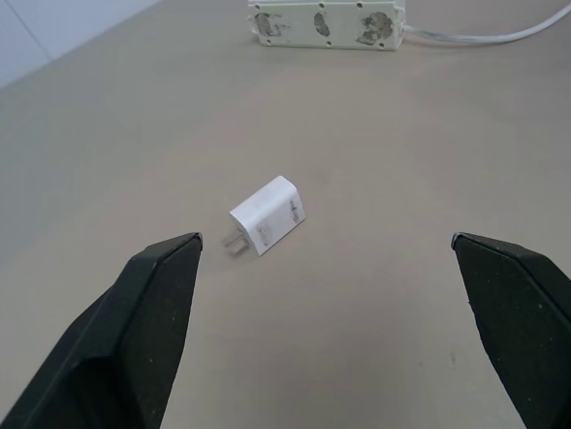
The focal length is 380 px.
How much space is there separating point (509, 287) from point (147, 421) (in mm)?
73

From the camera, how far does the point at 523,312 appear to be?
7.2cm

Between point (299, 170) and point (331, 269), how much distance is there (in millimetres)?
94

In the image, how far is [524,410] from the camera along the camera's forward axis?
7.3 centimetres

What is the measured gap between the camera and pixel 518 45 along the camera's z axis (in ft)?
1.099

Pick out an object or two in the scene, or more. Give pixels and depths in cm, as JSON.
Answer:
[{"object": "power strip", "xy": [328, 16], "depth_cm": 38.4}, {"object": "white charger", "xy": [268, 214], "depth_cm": 23.5}]

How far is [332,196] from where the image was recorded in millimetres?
276

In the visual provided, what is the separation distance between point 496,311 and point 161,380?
0.233ft

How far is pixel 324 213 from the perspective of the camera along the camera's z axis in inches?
10.56

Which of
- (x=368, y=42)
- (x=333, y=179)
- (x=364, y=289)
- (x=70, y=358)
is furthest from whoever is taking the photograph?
(x=368, y=42)

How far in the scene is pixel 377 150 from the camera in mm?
294

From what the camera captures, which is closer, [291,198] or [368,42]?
[291,198]

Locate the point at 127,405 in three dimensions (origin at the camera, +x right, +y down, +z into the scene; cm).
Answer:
(-2.6, 3.2, 6.4)

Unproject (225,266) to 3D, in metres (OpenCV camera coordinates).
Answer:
(-0.040, 0.035, 0.257)

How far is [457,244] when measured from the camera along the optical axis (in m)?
0.100

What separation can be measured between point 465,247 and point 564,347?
0.122 ft

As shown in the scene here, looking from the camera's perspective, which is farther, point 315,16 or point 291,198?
point 315,16

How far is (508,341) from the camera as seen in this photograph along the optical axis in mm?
78
